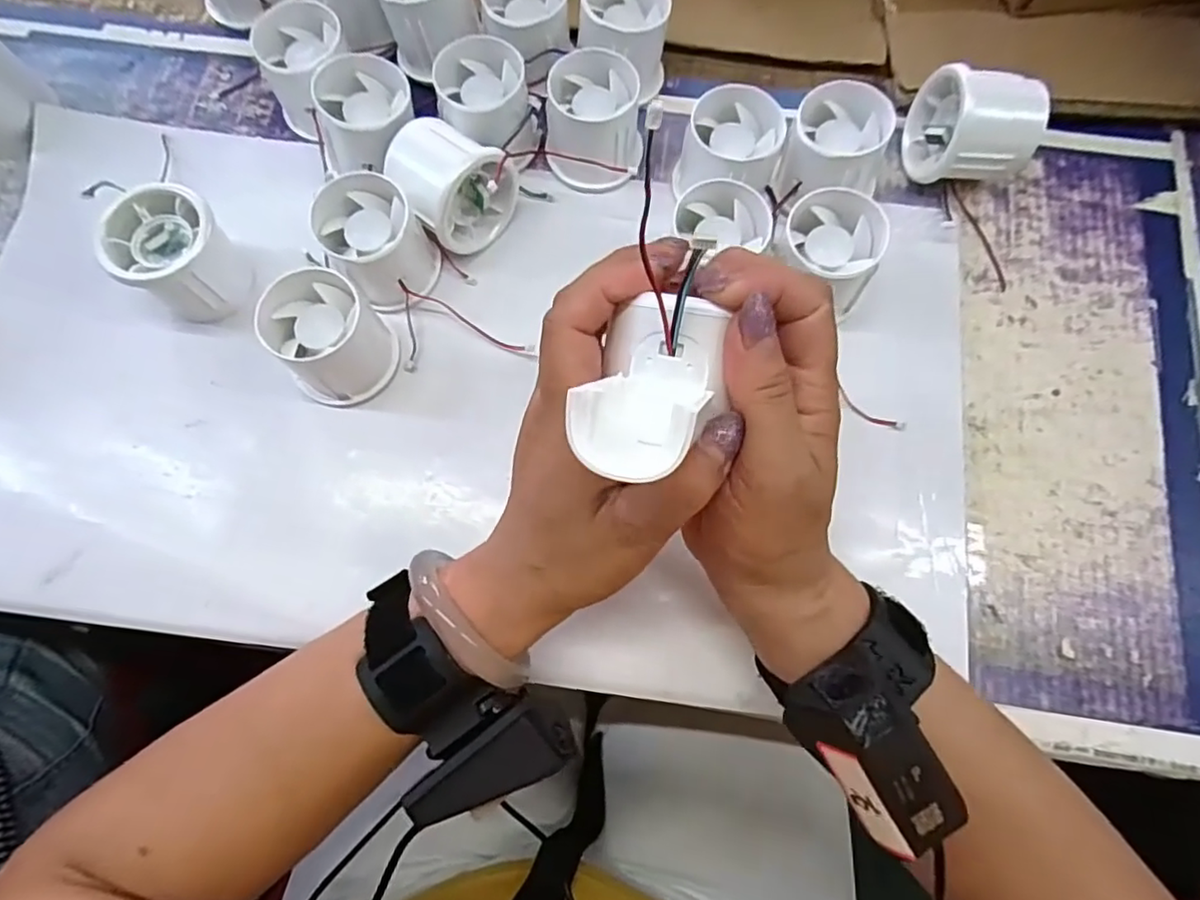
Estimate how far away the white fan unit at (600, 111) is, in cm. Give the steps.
Edge pixels: (594, 47), (593, 192)
Actual span ≈ 8.5 cm
Apparent span = √((594 - 593)² + (192 - 47)²) = 145 px
Focal length ≈ 610 px
Depth = focal length · actual span / apparent span = 610 · 8.5 / 145 = 35.8 cm
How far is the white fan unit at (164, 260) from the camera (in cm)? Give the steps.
Edge pixels: (103, 212), (247, 296)
Actual span ≈ 9.1 cm
Apparent span = √((247 - 103)² + (296 - 212)²) = 167 px
Depth = focal length · actual span / apparent span = 610 · 9.1 / 167 = 33.2 cm
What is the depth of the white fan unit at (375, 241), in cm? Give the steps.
Edge pixels: (325, 183), (402, 306)
Actual span ≈ 7.9 cm
Apparent span = √((402 - 325)² + (306 - 183)²) = 145 px
Depth = focal length · actual span / apparent span = 610 · 7.9 / 145 = 33.2 cm
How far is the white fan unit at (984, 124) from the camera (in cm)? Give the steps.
Edge pixels: (904, 122), (1048, 122)
Actual span ≈ 8.1 cm
Apparent span = 1048 - 904 = 144 px
Depth = focal length · actual span / apparent span = 610 · 8.1 / 144 = 34.3 cm
